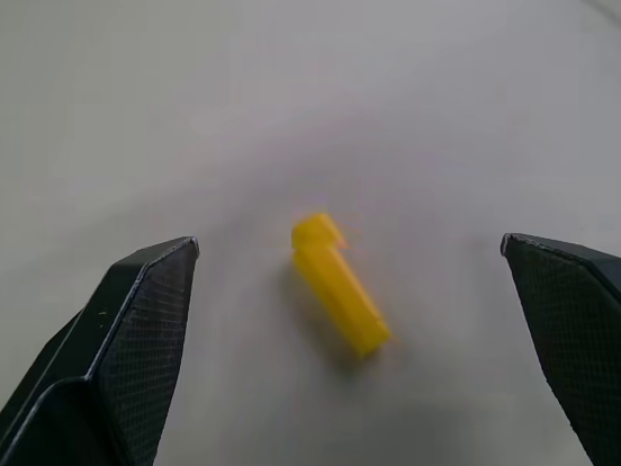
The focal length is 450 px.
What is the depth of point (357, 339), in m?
0.10
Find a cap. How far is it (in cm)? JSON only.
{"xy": [340, 286], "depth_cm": 10.8}
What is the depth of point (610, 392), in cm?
6.7
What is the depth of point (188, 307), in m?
0.10
